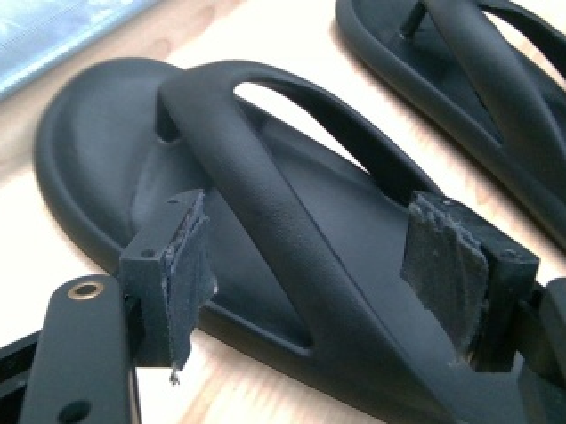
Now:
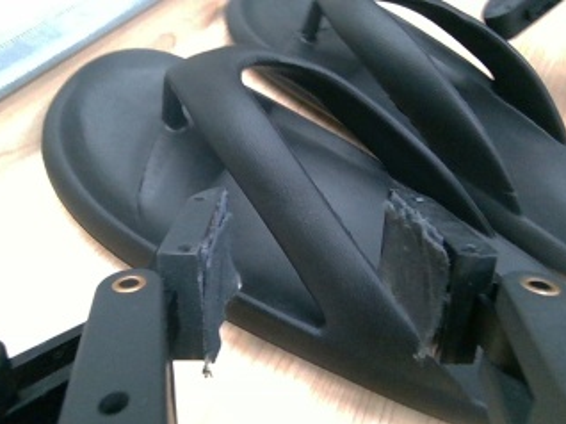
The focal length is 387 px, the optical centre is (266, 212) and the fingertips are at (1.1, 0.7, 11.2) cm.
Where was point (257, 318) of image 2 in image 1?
[242, 336]
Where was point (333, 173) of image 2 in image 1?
[325, 187]
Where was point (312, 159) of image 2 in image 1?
[304, 173]
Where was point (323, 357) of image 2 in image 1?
[310, 376]
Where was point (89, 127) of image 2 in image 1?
[81, 139]
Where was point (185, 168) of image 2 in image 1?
[178, 182]
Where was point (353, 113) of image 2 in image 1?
[347, 131]
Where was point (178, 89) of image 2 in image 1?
[169, 103]
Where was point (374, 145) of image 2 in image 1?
[367, 162]
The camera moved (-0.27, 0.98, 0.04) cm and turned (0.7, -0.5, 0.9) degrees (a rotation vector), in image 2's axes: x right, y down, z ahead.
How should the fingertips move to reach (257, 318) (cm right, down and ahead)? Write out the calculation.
Match in image 1: (242, 336)
Lens distortion: small
With the camera's turn undone = (242, 336) rotated by (-0.7, 0.5, -0.9) degrees = (247, 342)
Disparity in y = 342 − 318 = 24 px
Pixels from centre = 342 − 212 = 130 px
Depth = (focal length × move down − pixels from centre × move ahead) ÷ disparity = (387 × 0.98 − 130 × 0.04) ÷ 24 = (379.26 − 5.2) ÷ 24 = 374.06 ÷ 24 = 15.6 cm
Right of the camera = (x − centre x) × depth ÷ focal length = (257 − 266) × 15.6 ÷ 387 = -0.4 cm
Down from the camera = (y − centre y) × depth ÷ focal length = (318 − 212) × 15.6 ÷ 387 = 4.3 cm
From the fingertips = (right, down, depth) − fingertips = (-0.4, 4.3, 15.6) − (1.1, 0.7, 11.2) = (-1.5, 3.6, 4.4) cm
Between the fingers? no
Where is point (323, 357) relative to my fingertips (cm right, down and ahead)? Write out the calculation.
Match in image 1: (310, 376)
Lens distortion: small
With the camera's turn undone = (310, 376) rotated by (-0.7, 0.5, -0.9) degrees = (316, 381)
Disparity in y = 381 − 357 = 24 px
Pixels from centre = 381 − 212 = 169 px
Depth = (focal length × move down − pixels from centre × move ahead) ÷ disparity = (387 × 0.98 − 169 × 0.04) ÷ 24 = (379.26 − 6.76) ÷ 24 = 372.5 ÷ 24 = 15.5 cm
Right of the camera = (x − centre x) × depth ÷ focal length = (323 − 266) × 15.5 ÷ 387 = 2.3 cm
Down from the camera = (y − centre y) × depth ÷ focal length = (357 − 212) × 15.5 ÷ 387 = 5.8 cm
From the fingertips = (right, down, depth) − fingertips = (2.3, 5.8, 15.5) − (1.1, 0.7, 11.2) = (1.2, 5.1, 4.3) cm
Between the fingers? no
